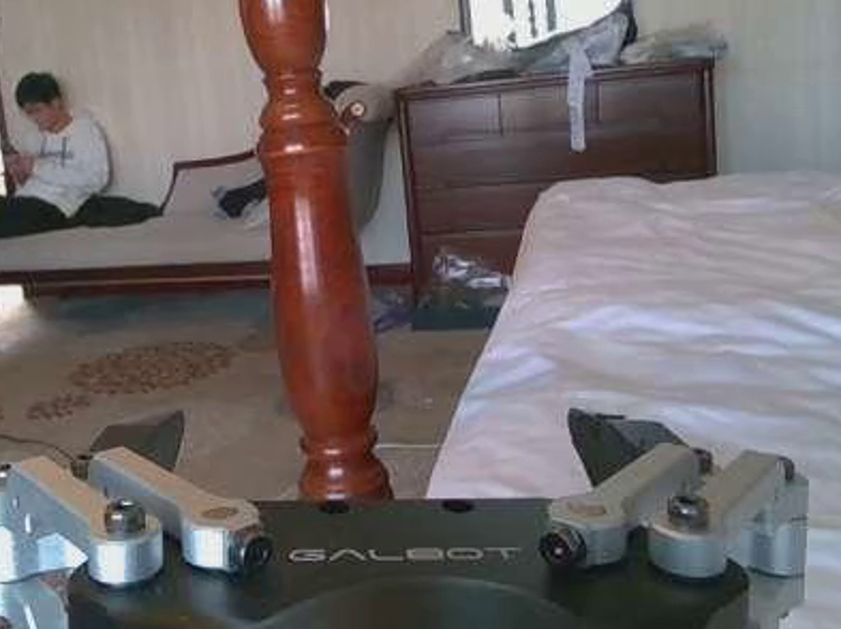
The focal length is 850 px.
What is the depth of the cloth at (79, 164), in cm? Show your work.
Physical span ≈ 34.0 cm
Edge pixels: (35, 164), (108, 164)
Span in the image = 108 - 35 = 73 px
Distance = focal length · physical span / span in the image = 850 · 34.0 / 73 = 395.9 cm
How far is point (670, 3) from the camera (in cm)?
345.8
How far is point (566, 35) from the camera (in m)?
3.21
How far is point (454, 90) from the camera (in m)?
3.27
